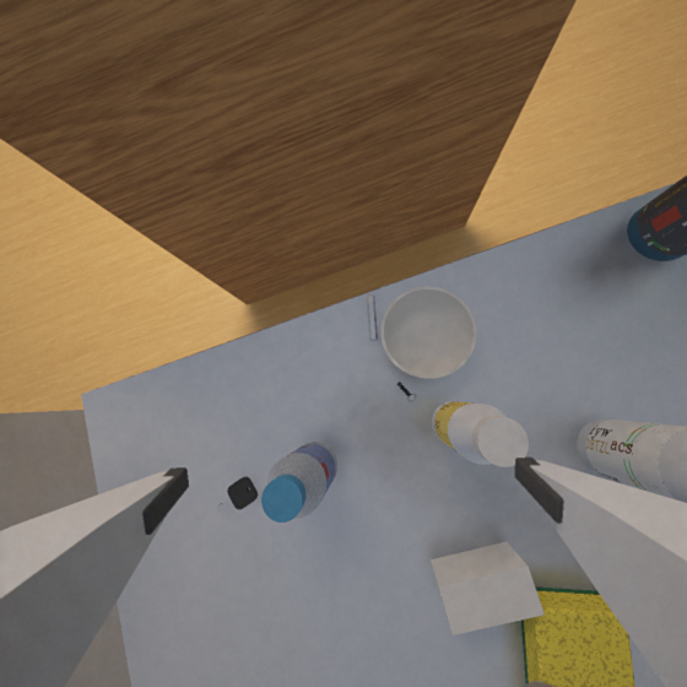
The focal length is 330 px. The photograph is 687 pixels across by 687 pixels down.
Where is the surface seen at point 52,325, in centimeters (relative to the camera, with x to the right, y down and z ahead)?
(-112.8, -6.9, 127.3)

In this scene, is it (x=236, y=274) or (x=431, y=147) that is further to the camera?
(x=236, y=274)

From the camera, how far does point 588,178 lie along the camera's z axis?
1.124m

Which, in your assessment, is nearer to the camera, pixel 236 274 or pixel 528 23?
pixel 528 23

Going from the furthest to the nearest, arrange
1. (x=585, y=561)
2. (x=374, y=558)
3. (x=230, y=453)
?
1. (x=230, y=453)
2. (x=374, y=558)
3. (x=585, y=561)

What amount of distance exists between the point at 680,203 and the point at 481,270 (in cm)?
16.8

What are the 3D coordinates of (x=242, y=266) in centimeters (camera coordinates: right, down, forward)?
(-28.4, -21.5, 92.3)

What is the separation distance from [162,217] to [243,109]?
27.8 centimetres

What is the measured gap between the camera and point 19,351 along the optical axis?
127.1cm

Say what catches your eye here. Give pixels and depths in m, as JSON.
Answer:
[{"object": "key", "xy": [239, 495], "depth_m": 0.353}, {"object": "bottle", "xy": [486, 436], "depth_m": 0.205}, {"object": "bolt", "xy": [407, 393], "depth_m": 0.346}, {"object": "bowl", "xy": [428, 333], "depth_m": 0.356}, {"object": "block", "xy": [486, 588], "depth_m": 0.275}]

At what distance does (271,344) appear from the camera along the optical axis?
1.243ft

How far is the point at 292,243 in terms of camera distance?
891mm

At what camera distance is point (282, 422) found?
36.3 cm

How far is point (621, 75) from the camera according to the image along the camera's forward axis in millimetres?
1168

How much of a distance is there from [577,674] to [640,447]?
0.195 metres

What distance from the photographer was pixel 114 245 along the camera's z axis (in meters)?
1.297

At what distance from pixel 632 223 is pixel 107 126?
0.658 meters

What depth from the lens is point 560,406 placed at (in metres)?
0.334
